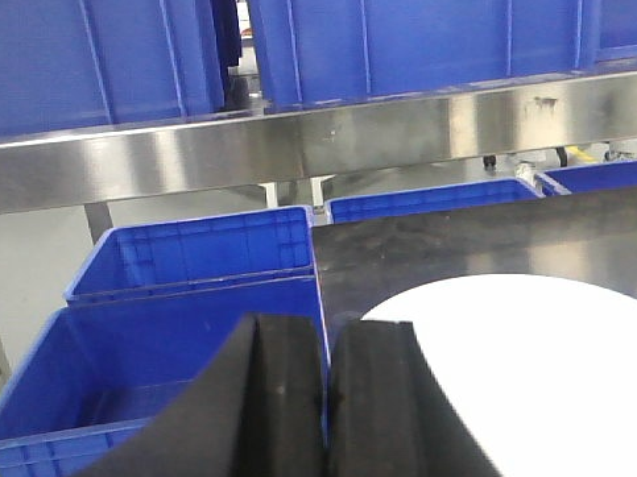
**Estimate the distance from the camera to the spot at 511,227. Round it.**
54 centimeters.

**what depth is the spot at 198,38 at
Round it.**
56 centimeters.

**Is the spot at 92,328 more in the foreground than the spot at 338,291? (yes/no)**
No.

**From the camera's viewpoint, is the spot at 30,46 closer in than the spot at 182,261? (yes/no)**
Yes.

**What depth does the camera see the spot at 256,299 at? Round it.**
111 centimeters.

